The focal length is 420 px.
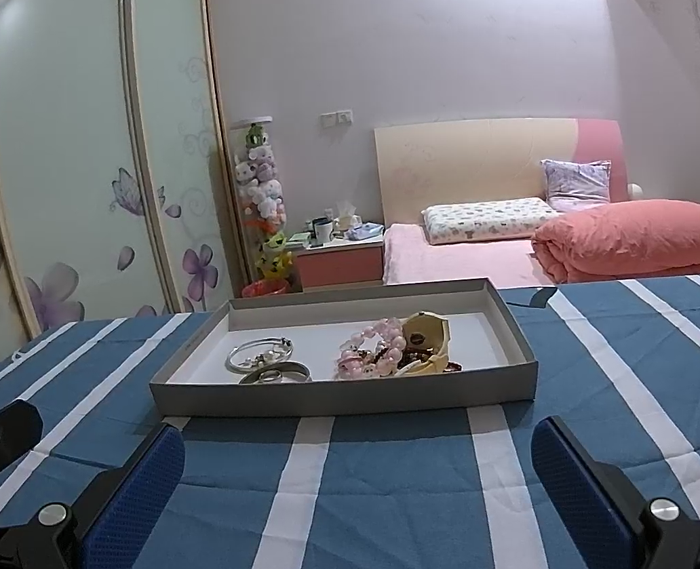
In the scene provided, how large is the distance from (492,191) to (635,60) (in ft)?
4.492

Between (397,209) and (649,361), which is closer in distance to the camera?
(649,361)

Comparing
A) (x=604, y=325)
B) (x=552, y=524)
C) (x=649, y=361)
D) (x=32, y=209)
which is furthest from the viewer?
(x=32, y=209)

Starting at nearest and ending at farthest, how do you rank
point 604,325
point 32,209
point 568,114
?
point 604,325
point 32,209
point 568,114

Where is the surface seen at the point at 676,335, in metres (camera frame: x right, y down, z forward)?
(0.343, 0.049, 0.339)

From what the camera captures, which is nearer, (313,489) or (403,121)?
(313,489)

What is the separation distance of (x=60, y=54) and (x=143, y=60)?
0.529 m

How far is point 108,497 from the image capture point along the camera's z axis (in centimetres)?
7.0

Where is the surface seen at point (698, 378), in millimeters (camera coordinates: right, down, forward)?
(305, 78, 266)

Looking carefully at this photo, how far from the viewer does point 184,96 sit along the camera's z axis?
188.4 cm

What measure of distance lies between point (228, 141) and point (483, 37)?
160.7cm

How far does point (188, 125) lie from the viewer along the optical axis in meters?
1.940

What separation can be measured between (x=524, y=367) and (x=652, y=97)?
2.722 meters

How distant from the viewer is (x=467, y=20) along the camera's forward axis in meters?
1.976

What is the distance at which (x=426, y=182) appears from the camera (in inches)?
87.79

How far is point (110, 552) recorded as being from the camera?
2.47 inches

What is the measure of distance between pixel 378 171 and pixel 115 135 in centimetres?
138.1

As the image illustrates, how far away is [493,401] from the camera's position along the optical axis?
300 millimetres

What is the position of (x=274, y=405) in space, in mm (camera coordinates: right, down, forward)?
(-61, 96, 321)

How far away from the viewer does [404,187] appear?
225.3 cm

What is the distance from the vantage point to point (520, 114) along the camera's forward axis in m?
2.109

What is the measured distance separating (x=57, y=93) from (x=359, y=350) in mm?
1360

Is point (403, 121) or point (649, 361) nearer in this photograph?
point (649, 361)
